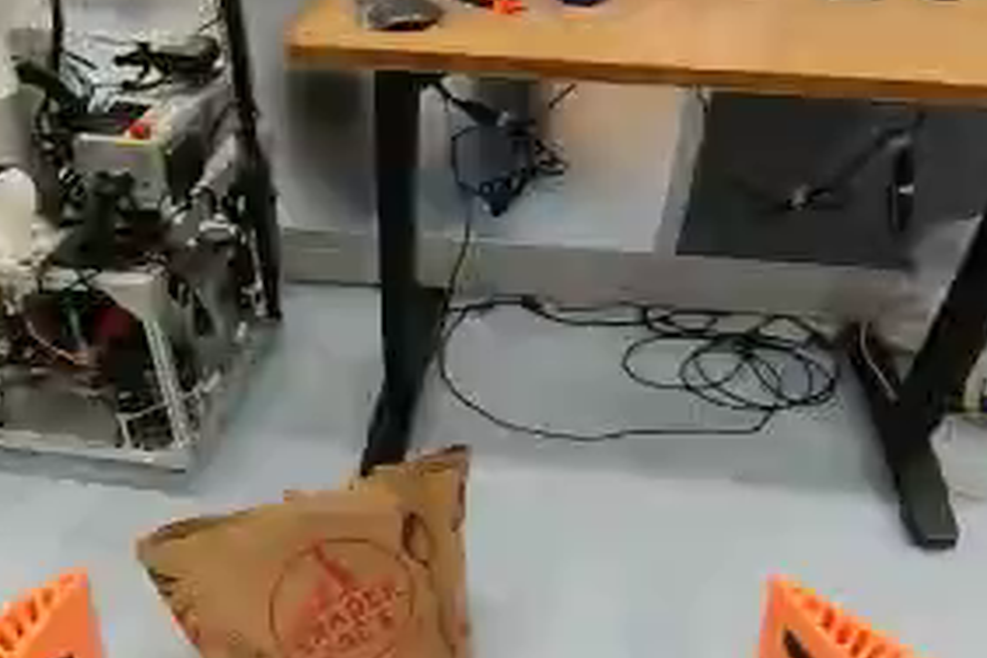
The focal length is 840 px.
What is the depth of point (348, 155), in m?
1.63
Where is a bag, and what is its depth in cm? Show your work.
Pixel: (334, 621)
Opposite edges: (200, 654), (464, 583)
Span in the image = √((464 - 200)² + (654 - 583)²) = 273 px
Physical span ≈ 30.5 cm
Depth = focal length · physical span / span in the image = 840 · 30.5 / 273 = 93.8 cm
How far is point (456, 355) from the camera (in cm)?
161.6
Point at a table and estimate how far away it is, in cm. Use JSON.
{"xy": [848, 64], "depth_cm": 87.1}
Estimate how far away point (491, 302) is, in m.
1.75
